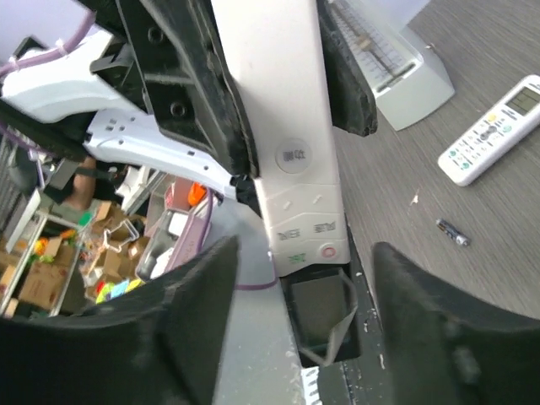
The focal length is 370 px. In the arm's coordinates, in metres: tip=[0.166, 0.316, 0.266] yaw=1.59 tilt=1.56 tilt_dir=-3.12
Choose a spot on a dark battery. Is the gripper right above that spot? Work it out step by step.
Dark battery: at (447, 228)
Going straight down, the gripper lands at: (523, 367)
Offset right in the picture ≈ -0.023 m
Offset up in the picture ≈ 0.141 m
Picture right, in the arm's axes = (cos(yaw), sin(yaw)) = (cos(1.59), sin(1.59)) = (-0.019, 1.000)
Picture up, in the arm's axes = (-sin(yaw), cos(yaw)) = (-1.000, -0.019)
Move = offset right × picture right + offset up × picture up = -0.023 × (-0.019, 1.000) + 0.141 × (-1.000, -0.019) = (-0.141, -0.026) m
Goal = tip + move = (0.166, 0.316) + (-0.141, -0.026) = (0.025, 0.290) m
Length of the move = √((-0.141)² + (-0.026)²) = 0.143 m
Lined up (within 0.02 m)? 0.143 ≥ 0.02, so no
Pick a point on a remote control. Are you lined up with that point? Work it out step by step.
Remote control: at (534, 99)
Going straight down, the gripper lands at: (523, 367)
Offset right in the picture ≈ 0.102 m
Offset up in the picture ≈ 0.226 m
Picture right, in the arm's axes = (cos(yaw), sin(yaw)) = (cos(1.59), sin(1.59)) = (-0.019, 1.000)
Picture up, in the arm's axes = (-sin(yaw), cos(yaw)) = (-1.000, -0.019)
Move = offset right × picture right + offset up × picture up = 0.102 × (-0.019, 1.000) + 0.226 × (-1.000, -0.019) = (-0.228, 0.098) m
Goal = tip + move = (0.166, 0.316) + (-0.228, 0.098) = (-0.062, 0.414) m
Length of the move = √((-0.228)² + 0.098²) = 0.248 m
Lined up (within 0.02 m)? 0.248 ≥ 0.02, so no
